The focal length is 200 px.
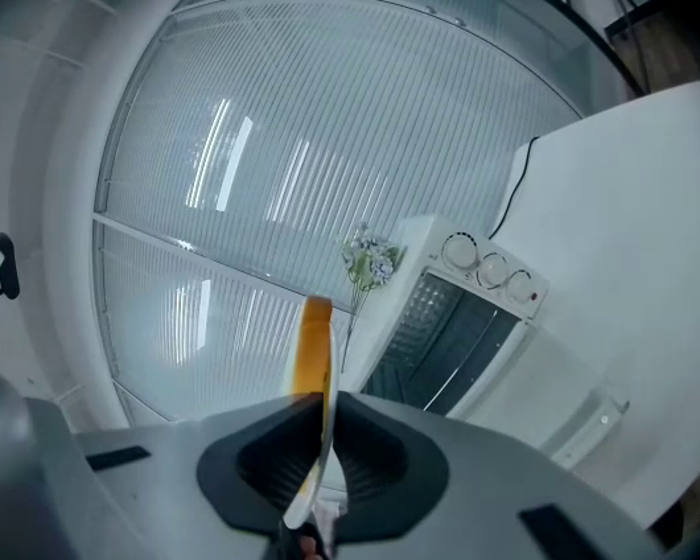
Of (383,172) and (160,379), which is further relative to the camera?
(160,379)

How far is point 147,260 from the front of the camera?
56.3cm

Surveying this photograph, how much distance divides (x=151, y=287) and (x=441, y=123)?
1.183 metres

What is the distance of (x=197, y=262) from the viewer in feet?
1.847

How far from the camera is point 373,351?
306 mm

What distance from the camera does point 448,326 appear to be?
49.3 centimetres

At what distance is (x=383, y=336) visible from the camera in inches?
11.75

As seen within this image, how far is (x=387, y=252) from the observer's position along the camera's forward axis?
35.5 cm

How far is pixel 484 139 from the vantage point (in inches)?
18.89

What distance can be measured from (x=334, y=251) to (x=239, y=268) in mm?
306

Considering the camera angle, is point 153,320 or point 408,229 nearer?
point 408,229

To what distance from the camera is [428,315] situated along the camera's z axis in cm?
54.4

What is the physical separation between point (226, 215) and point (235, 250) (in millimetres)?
113

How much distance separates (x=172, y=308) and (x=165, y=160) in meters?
0.572

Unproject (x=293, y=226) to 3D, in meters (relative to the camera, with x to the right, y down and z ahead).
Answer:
(-0.157, -0.154, 0.544)

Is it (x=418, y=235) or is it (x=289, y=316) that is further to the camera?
(x=289, y=316)

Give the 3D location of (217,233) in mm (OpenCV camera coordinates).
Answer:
(-417, -156, 545)

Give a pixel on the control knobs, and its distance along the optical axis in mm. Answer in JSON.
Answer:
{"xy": [493, 270], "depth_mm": 256}
